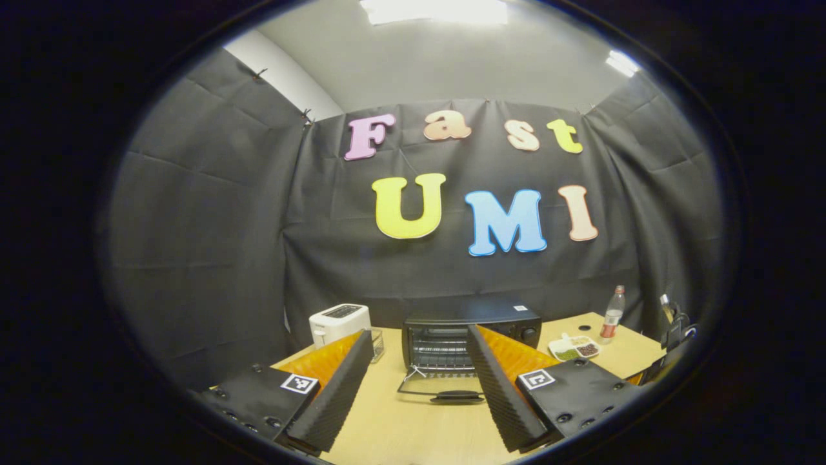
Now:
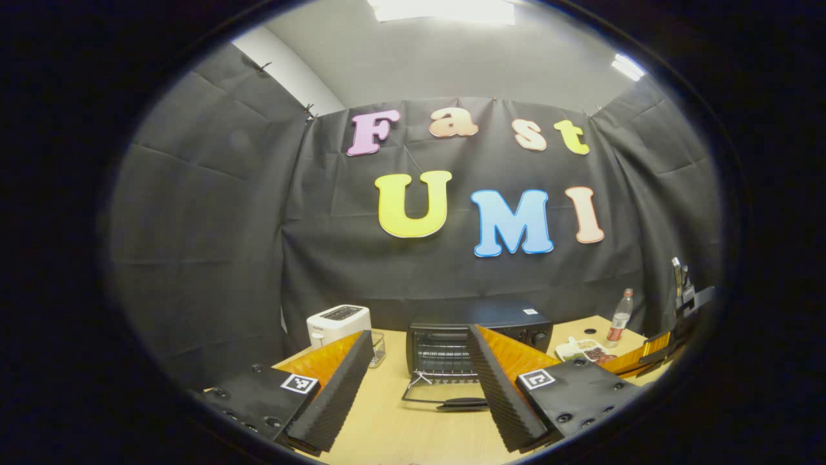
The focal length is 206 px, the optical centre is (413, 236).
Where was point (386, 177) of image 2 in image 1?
[382, 181]
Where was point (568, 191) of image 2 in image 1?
[561, 190]
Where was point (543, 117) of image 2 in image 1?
[536, 117]
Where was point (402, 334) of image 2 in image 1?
[399, 331]
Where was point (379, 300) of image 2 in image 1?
[378, 299]
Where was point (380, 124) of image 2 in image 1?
[376, 129]
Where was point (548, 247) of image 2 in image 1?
[542, 245]
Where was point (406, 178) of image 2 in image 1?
[402, 181]
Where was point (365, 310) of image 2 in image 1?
[364, 308]
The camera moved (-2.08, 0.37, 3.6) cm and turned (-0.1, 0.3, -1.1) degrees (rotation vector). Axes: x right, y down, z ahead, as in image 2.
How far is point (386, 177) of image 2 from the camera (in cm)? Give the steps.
Same point in image 1: (382, 181)
Lens distortion: too large to triangulate
Depth by eye ~ 91.2 cm
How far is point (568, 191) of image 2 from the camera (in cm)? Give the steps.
Same point in image 1: (561, 190)
Lens distortion: too large to triangulate
Depth by eye ~ 78.5 cm
